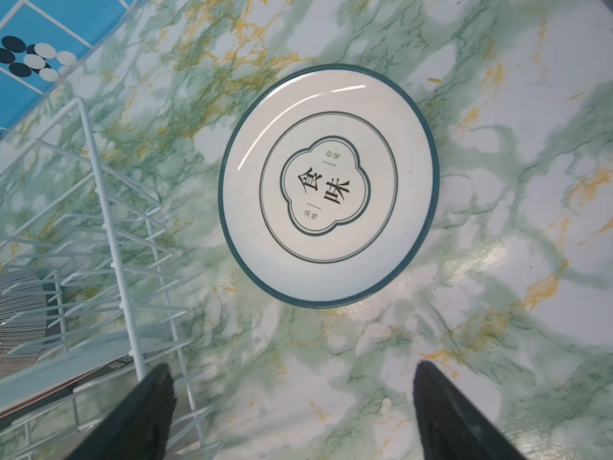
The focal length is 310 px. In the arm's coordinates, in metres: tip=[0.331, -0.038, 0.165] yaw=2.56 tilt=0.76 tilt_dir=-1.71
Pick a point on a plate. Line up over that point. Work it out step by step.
Plate: at (330, 177)
Spot straight below the gripper: (366, 313)
Offset right in the picture ≈ -0.020 m
Offset up in the picture ≈ 0.098 m
Picture right, in the arm's axes = (cos(yaw), sin(yaw)) = (cos(2.56), sin(2.56)) = (-0.836, 0.549)
Picture up, in the arm's axes = (-sin(yaw), cos(yaw)) = (-0.549, -0.836)
Move = offset right · picture right + offset up · picture up = -0.020 · (-0.836, 0.549) + 0.098 · (-0.549, -0.836) = (-0.037, -0.093) m
Goal = tip + move = (0.331, -0.038) + (-0.037, -0.093) = (0.294, -0.131) m
Distance to move = √((-0.037)² + (-0.093)²) = 0.100 m
Already lined up (within 0.02 m)? 0.100 ≥ 0.02, so no
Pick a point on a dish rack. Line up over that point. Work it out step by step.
Dish rack: at (70, 248)
Spot straight below the gripper: (366, 313)
Offset right in the picture ≈ -0.365 m
Offset up in the picture ≈ 0.058 m
Picture right, in the arm's axes = (cos(yaw), sin(yaw)) = (cos(2.56), sin(2.56)) = (-0.836, 0.549)
Picture up, in the arm's axes = (-sin(yaw), cos(yaw)) = (-0.549, -0.836)
Move = offset right · picture right + offset up · picture up = -0.365 · (-0.836, 0.549) + 0.058 · (-0.549, -0.836) = (0.273, -0.249) m
Goal = tip + move = (0.331, -0.038) + (0.273, -0.249) = (0.604, -0.287) m
Distance to move = √(0.273² + (-0.249)²) = 0.369 m
Already lined up (within 0.02 m)? 0.369 ≥ 0.02, so no
